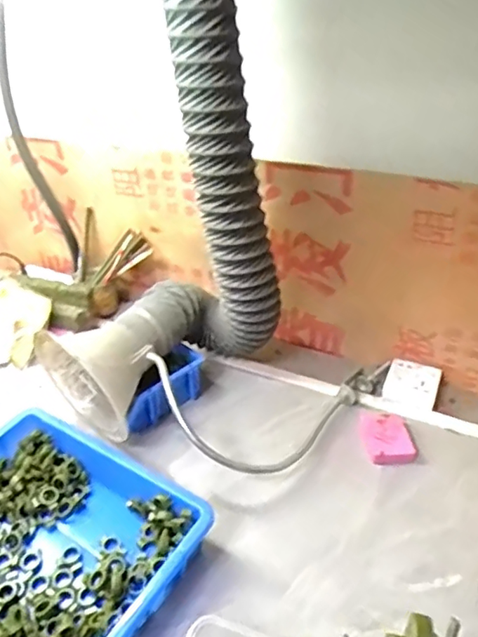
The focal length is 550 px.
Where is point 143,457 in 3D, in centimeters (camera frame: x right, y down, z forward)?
(-16.3, 23.5, 95.0)

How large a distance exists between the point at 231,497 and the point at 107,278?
553mm

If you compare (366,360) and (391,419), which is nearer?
(391,419)

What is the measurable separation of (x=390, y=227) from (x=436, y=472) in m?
0.401

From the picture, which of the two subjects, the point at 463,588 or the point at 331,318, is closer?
the point at 463,588

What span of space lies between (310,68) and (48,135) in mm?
537

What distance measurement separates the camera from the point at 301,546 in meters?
0.796

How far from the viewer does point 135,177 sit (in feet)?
3.569

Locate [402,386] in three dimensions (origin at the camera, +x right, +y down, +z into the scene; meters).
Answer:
(0.294, 0.121, 1.019)

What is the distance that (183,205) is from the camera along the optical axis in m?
1.085

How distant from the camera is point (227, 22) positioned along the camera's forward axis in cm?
71.9

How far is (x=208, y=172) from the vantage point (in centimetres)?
82.3

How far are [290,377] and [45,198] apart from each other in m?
0.640

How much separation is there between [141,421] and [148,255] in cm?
40.9

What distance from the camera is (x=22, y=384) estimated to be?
3.643 feet

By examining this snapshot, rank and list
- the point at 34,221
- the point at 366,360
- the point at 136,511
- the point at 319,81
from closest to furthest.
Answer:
the point at 136,511 → the point at 319,81 → the point at 366,360 → the point at 34,221

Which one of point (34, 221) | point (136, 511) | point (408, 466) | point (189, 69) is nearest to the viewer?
point (189, 69)

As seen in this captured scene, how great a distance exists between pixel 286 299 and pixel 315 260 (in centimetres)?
12.0

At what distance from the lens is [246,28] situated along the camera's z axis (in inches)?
34.72

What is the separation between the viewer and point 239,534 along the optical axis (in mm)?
817

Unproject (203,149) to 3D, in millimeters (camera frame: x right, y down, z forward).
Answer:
(-54, -253, 810)

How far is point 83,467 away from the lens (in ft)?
2.852

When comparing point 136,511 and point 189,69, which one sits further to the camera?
point 136,511
